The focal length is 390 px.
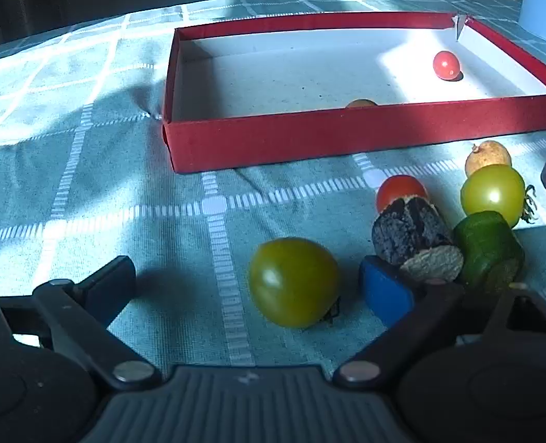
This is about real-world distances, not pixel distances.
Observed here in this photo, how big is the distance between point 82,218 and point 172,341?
93 mm

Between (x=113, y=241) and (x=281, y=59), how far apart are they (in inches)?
9.18

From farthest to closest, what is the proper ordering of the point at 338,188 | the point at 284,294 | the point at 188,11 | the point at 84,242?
the point at 188,11 > the point at 338,188 > the point at 84,242 > the point at 284,294

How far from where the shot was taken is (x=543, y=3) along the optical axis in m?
0.414

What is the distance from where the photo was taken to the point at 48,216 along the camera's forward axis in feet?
0.620

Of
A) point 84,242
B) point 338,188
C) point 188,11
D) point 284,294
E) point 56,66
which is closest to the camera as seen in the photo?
point 284,294

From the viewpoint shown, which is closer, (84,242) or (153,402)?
(153,402)

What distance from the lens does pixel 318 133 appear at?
20.8cm

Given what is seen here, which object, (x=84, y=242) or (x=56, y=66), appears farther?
(x=56, y=66)

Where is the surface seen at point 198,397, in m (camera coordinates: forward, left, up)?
(0.058, 0.012, -0.029)

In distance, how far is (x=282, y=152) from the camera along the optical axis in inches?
8.46

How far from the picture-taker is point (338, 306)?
15.3cm

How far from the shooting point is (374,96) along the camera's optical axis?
27.7 centimetres

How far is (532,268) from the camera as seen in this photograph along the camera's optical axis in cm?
16.0

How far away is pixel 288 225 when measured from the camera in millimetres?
188

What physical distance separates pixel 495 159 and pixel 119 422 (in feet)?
0.679

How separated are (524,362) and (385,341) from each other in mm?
30

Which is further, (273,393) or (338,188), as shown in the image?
(338,188)

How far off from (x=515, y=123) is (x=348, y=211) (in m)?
0.155

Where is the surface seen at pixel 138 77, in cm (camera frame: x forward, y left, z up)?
(31.3, 12.0, 12.7)

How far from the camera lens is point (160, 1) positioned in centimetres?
99.8

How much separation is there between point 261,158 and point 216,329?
10.6 centimetres

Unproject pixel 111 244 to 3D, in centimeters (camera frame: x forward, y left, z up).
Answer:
(17.7, 7.8, -1.3)
